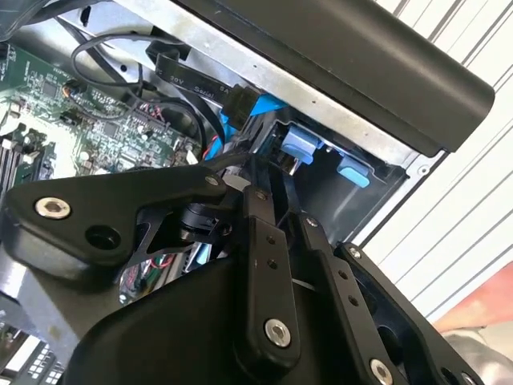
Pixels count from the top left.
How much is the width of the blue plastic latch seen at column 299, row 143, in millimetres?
Roughly 15 millimeters.
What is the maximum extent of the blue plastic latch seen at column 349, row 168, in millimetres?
Roughly 16 millimeters.
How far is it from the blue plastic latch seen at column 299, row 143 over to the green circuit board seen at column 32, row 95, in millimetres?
Roughly 269 millimeters.
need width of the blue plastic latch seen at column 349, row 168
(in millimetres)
Roughly 10 millimeters.
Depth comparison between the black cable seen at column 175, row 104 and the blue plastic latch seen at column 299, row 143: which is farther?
The black cable.
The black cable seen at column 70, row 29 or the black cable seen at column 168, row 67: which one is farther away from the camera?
The black cable seen at column 70, row 29.
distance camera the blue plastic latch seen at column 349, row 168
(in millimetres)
Roughly 155 millimeters.
